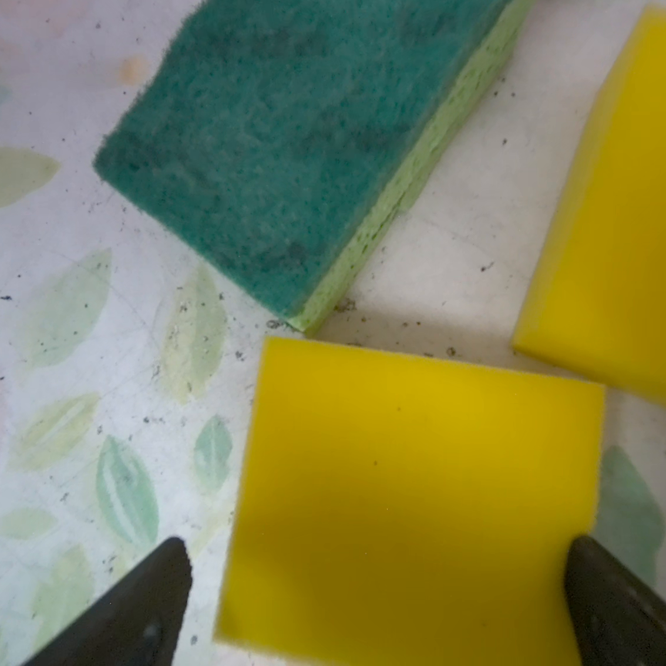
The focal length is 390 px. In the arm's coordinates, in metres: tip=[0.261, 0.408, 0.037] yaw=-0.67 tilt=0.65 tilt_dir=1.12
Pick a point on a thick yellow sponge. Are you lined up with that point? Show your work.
Thick yellow sponge: at (420, 491)
Spot straight below the gripper: (374, 555)
Error right in the image ≈ 0.012 m
Error up in the image ≈ 0.014 m
Image right, in the arm's axes = (cos(yaw), sin(yaw)) = (cos(-0.67), sin(-0.67)) = (0.784, -0.621)
Image up, in the arm's axes = (-sin(yaw), cos(yaw)) = (0.621, 0.784)
Move = error right × image right + error up × image up = 0.012 × (0.784, -0.621) + 0.014 × (0.621, 0.784) = (0.018, 0.004) m
Goal = tip + move = (0.261, 0.408) + (0.018, 0.004) = (0.279, 0.412) m
Length of the move = √(0.018² + 0.004²) = 0.018 m
Lined up (within 0.02 m)? 0.018 < 0.02, so yes
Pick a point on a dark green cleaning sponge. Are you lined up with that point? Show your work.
Dark green cleaning sponge: at (330, 67)
Spot straight below the gripper: (374, 555)
Error right in the image ≈ -0.007 m
Error up in the image ≈ 0.110 m
Image right, in the arm's axes = (cos(yaw), sin(yaw)) = (cos(-0.67), sin(-0.67)) = (0.784, -0.621)
Image up, in the arm's axes = (-sin(yaw), cos(yaw)) = (0.621, 0.784)
Move = error right × image right + error up × image up = -0.007 × (0.784, -0.621) + 0.110 × (0.621, 0.784) = (0.063, 0.091) m
Goal = tip + move = (0.261, 0.408) + (0.063, 0.091) = (0.324, 0.499) m
Length of the move = √(0.063² + 0.091²) = 0.111 m
Lined up (within 0.02 m)? 0.111 ≥ 0.02, so no
